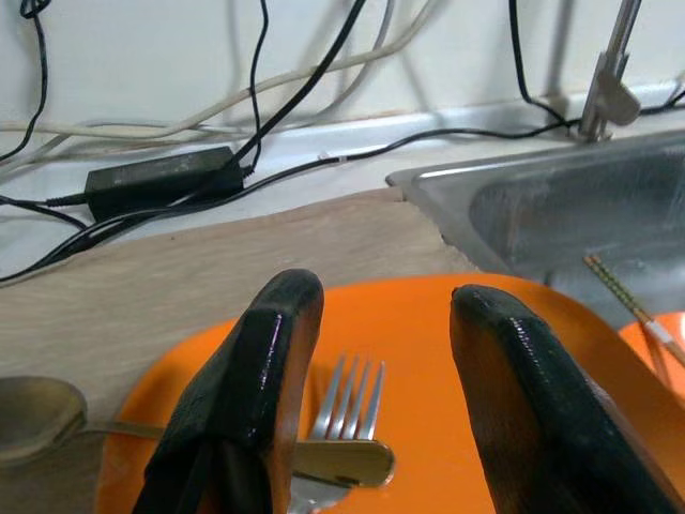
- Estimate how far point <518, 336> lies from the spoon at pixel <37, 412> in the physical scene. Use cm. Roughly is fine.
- Roughly 21 cm
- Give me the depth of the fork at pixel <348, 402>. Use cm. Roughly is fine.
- Roughly 20 cm
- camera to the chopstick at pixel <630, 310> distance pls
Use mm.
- Roughly 442 mm
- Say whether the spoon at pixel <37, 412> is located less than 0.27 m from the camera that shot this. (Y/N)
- Y
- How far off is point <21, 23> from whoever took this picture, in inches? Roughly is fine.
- Roughly 14 in
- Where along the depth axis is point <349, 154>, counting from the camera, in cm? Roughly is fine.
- Roughly 47 cm
